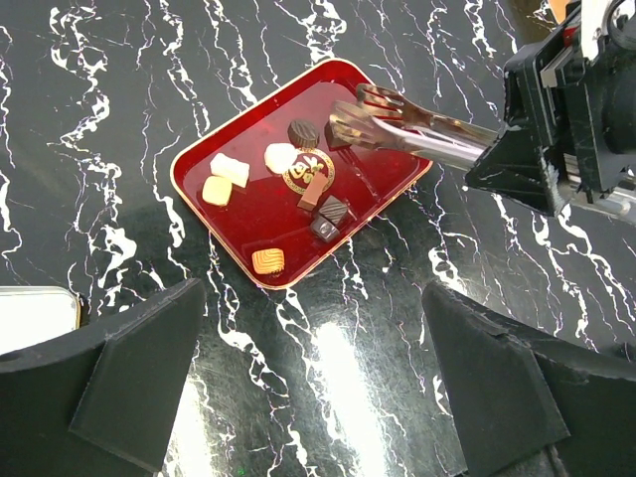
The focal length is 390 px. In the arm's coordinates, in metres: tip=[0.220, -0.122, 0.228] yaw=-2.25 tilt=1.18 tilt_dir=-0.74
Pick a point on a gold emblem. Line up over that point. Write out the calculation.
Gold emblem: pixel (312, 161)
Spot straight below the gripper: (281, 334)
Gap right in the picture ≈ 0.025 m
Gap up in the picture ≈ 0.177 m
Picture right, in the arm's axes = (cos(yaw), sin(yaw)) = (cos(-2.25), sin(-2.25)) = (-0.628, -0.778)
Picture up, in the arm's axes = (-sin(yaw), cos(yaw)) = (0.778, -0.628)
Move = gap right * picture right + gap up * picture up = 0.025 * (-0.628, -0.778) + 0.177 * (0.778, -0.628) = (0.122, -0.131) m
Goal = tip + move = (0.220, -0.122) + (0.122, -0.131) = (0.342, -0.253) m
Distance to move = sqrt(0.122^2 + (-0.131)^2) = 0.179 m
Lined up to begin with (within 0.02 m)? 0.179 >= 0.02, so no
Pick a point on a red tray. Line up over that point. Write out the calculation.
Red tray: pixel (263, 218)
Spot straight below the gripper: (281, 334)
Gap right in the picture ≈ -0.022 m
Gap up in the picture ≈ 0.110 m
Picture right, in the arm's axes = (cos(yaw), sin(yaw)) = (cos(-2.25), sin(-2.25)) = (-0.628, -0.778)
Picture up, in the arm's axes = (-sin(yaw), cos(yaw)) = (0.778, -0.628)
Move = gap right * picture right + gap up * picture up = -0.022 * (-0.628, -0.778) + 0.110 * (0.778, -0.628) = (0.099, -0.052) m
Goal = tip + move = (0.220, -0.122) + (0.099, -0.052) = (0.319, -0.174) m
Distance to move = sqrt(0.099^2 + (-0.052)^2) = 0.112 m
Lined up to begin with (within 0.02 m)? 0.112 >= 0.02, so no
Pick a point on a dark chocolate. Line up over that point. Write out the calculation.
Dark chocolate: pixel (334, 211)
Spot straight below the gripper: (281, 334)
Gap right in the picture ≈ 0.044 m
Gap up in the picture ≈ 0.117 m
Picture right, in the arm's axes = (cos(yaw), sin(yaw)) = (cos(-2.25), sin(-2.25)) = (-0.628, -0.778)
Picture up, in the arm's axes = (-sin(yaw), cos(yaw)) = (0.778, -0.628)
Move = gap right * picture right + gap up * picture up = 0.044 * (-0.628, -0.778) + 0.117 * (0.778, -0.628) = (0.063, -0.108) m
Goal = tip + move = (0.220, -0.122) + (0.063, -0.108) = (0.283, -0.230) m
Distance to move = sqrt(0.063^2 + (-0.108)^2) = 0.125 m
Lined up to begin with (within 0.02 m)? 0.125 >= 0.02, so no
